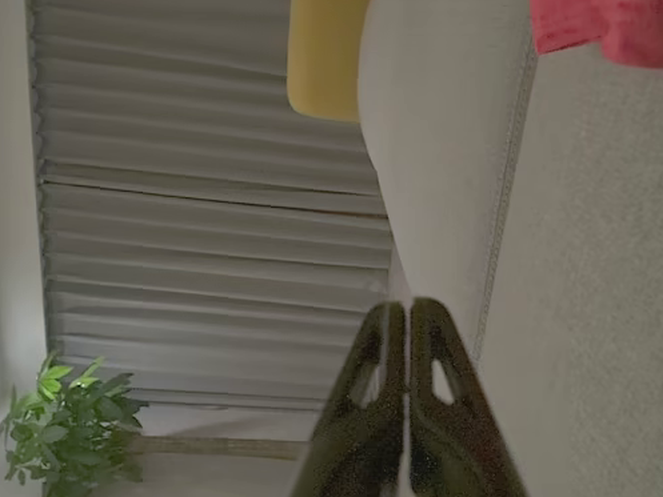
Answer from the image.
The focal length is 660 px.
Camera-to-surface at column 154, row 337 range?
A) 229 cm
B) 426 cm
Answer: B
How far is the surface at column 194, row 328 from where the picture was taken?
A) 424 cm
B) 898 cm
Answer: A
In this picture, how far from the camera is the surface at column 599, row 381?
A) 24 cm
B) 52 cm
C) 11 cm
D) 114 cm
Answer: A
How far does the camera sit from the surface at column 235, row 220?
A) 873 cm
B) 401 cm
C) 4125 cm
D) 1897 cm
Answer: B
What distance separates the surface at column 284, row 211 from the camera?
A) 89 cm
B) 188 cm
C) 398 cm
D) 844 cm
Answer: C
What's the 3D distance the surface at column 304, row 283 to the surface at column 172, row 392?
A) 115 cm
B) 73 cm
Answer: A
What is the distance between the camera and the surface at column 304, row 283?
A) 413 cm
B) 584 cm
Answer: A
